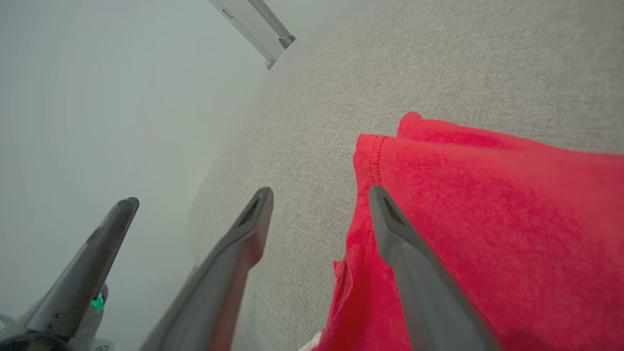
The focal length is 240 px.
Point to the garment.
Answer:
(487, 220)

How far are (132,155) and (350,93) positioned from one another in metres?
0.478

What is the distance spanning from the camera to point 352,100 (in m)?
0.266

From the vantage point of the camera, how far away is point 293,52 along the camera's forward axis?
1.575ft

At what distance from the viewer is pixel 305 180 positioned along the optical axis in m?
0.251

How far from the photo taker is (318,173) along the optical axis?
242 mm

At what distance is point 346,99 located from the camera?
0.274 m

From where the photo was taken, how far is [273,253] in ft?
0.773

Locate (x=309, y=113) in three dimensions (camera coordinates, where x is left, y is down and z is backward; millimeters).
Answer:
(3, -79, -312)

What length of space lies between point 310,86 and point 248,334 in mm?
313

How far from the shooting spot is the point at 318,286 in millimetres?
187

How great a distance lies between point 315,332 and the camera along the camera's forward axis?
0.173 m

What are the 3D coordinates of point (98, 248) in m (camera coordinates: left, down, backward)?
(0.135, 0.047, -0.147)

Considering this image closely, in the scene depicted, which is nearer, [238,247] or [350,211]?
[238,247]

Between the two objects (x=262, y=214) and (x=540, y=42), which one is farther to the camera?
(x=540, y=42)

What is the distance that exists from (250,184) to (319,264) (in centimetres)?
16.6

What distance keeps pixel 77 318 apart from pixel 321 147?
0.743 feet

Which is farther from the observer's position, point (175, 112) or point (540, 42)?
point (175, 112)
